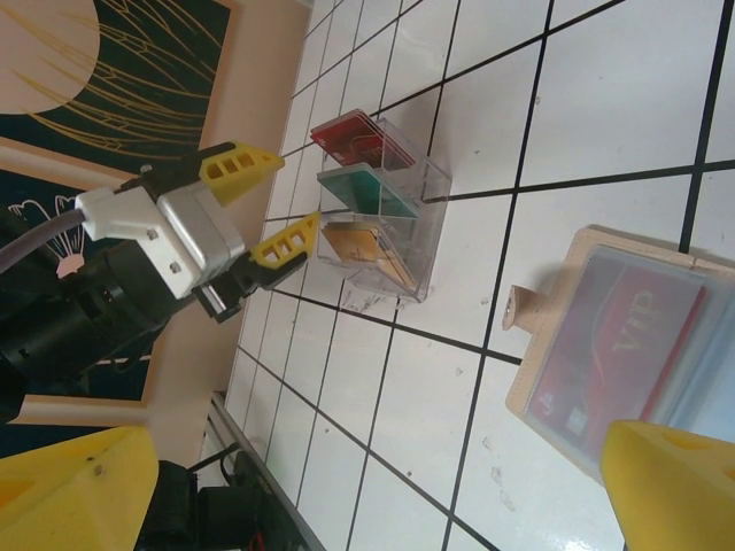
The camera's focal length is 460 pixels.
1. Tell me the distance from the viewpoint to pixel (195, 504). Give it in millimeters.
448 mm.
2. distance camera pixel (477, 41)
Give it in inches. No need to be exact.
13 in.
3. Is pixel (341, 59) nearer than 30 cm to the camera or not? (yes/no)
No.
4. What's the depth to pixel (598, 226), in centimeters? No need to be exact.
22 cm.
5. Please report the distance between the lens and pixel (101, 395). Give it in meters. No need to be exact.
0.68 m.
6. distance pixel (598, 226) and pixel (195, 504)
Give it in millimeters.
441 mm.
